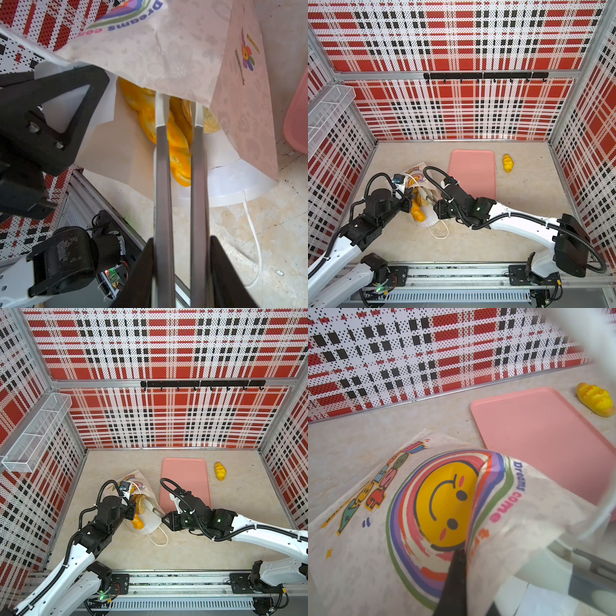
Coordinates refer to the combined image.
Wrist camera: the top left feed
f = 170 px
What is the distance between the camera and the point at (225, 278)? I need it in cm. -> 6.3 centimetres
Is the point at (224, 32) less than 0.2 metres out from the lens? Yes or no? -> yes
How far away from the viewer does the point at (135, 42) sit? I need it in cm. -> 10.5 centimetres
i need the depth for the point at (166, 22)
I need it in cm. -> 10.5 centimetres
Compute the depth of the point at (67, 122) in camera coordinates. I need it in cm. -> 15.7 centimetres
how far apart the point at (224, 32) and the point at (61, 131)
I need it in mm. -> 146 millimetres
